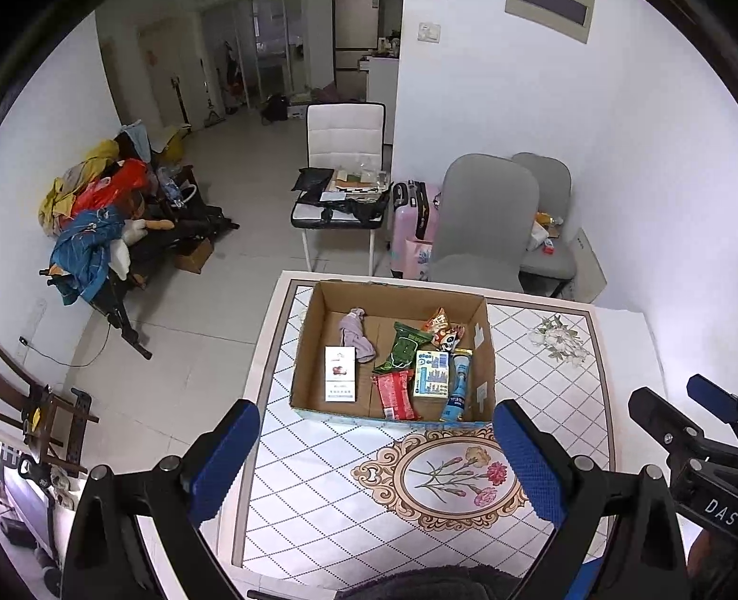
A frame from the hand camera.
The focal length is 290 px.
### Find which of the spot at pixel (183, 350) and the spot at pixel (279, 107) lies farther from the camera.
spot at pixel (279, 107)

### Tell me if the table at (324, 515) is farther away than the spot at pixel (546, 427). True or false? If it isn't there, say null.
false

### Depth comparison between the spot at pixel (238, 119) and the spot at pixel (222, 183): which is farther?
spot at pixel (238, 119)

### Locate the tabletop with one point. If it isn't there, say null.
(553, 402)

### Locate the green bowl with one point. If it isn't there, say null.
null

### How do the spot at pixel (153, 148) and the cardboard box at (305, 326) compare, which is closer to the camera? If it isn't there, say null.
cardboard box at (305, 326)

